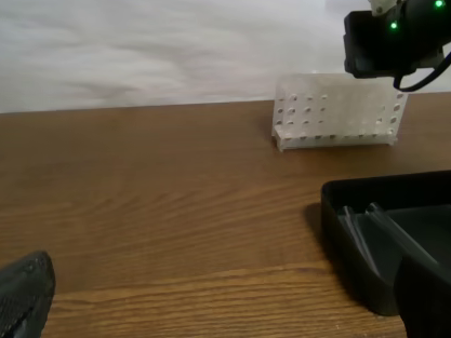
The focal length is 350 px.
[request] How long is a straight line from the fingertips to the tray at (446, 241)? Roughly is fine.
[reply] 34 cm.
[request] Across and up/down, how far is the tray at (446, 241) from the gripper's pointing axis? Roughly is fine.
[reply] Right: 22 cm, down: 17 cm.
